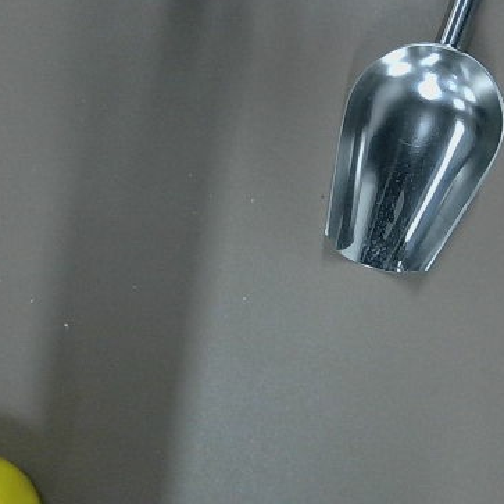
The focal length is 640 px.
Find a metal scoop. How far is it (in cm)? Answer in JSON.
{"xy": [422, 125], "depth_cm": 39.9}
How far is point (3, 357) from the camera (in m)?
0.406
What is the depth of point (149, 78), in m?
0.415
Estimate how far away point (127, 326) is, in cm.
41.1
